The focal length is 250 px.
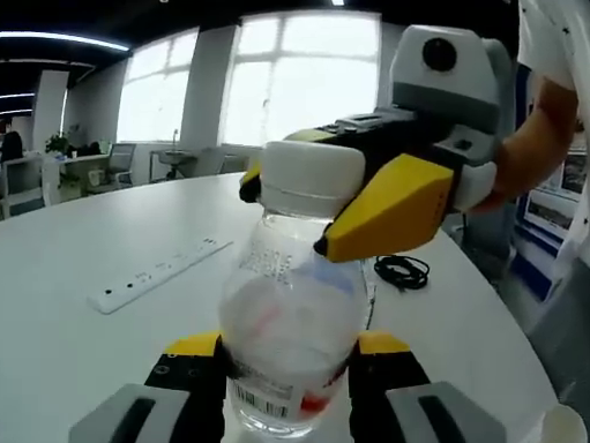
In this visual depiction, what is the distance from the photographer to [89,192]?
2200 millimetres

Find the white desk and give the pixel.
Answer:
(38, 321)

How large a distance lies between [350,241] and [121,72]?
5.19 m

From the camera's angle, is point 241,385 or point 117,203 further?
point 117,203

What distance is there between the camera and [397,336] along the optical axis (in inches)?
9.98

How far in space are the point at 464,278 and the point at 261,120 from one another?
2.61 metres

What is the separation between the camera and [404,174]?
0.227 feet

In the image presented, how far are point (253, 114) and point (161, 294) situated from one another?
8.837 ft

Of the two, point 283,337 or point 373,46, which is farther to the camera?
point 373,46

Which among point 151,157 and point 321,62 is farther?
point 151,157

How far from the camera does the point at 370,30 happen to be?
1954 millimetres

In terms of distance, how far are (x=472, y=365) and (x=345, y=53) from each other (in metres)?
2.77

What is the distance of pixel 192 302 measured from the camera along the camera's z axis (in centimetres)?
26.5

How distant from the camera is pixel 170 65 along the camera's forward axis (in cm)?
274.7

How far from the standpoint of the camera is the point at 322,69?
2.24 metres

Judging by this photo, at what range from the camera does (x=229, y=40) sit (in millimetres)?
2365

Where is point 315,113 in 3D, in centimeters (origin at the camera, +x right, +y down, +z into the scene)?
(22.5, -114.1, 238.8)

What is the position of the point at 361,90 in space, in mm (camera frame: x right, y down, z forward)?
(698, -1351, 2181)
